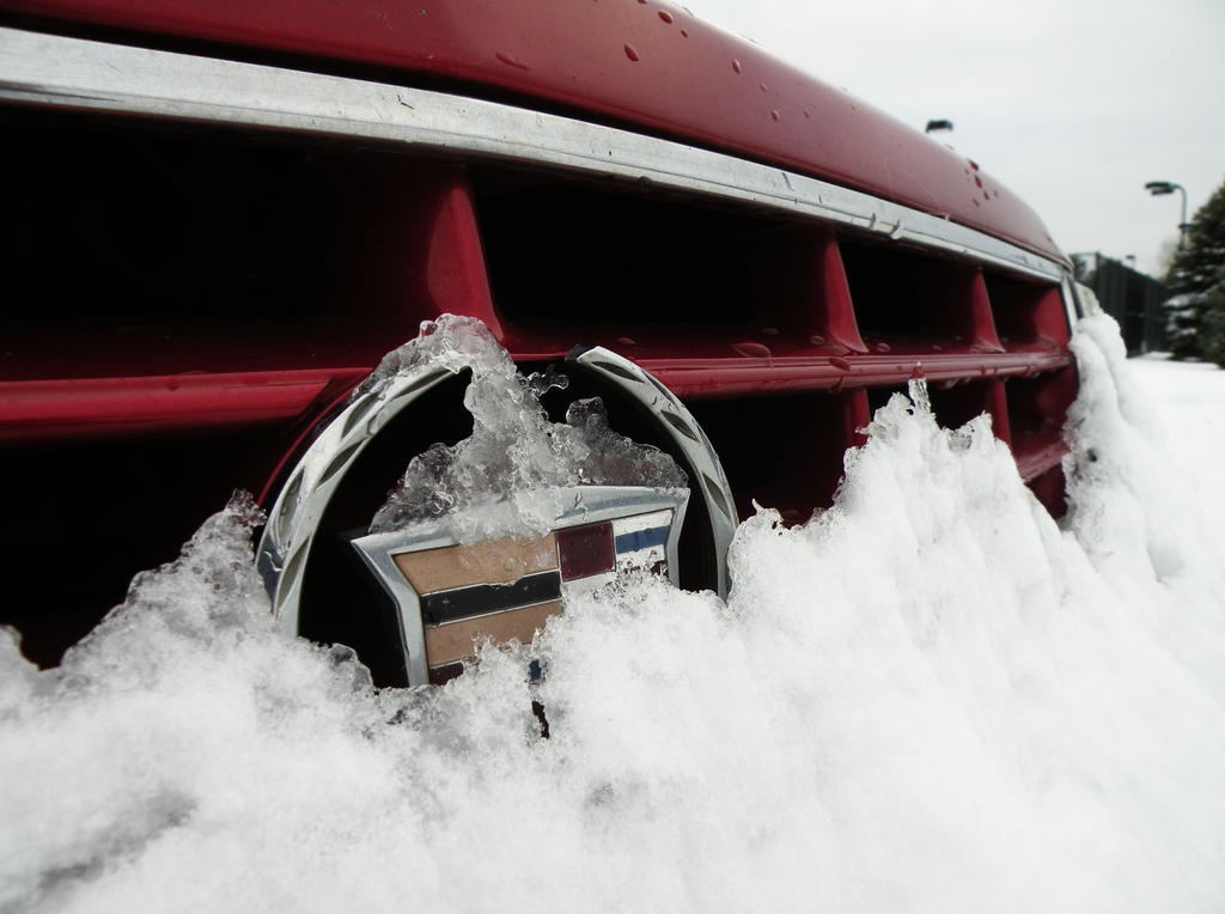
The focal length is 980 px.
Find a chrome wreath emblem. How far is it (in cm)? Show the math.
Position in the image: (489, 506)
Opposite edges: (257, 558), (713, 455)
Apparent size = sqrt((713 - 257)**2 + (558 - 455)**2) = 467 px
Physical size ~ 12.5 cm
Distance from the camera = focal length * physical size / apparent size = 980 * 12.5 / 467 = 26.2 cm
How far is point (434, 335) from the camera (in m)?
0.253
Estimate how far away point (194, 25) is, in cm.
22.3
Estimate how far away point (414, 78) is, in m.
0.259
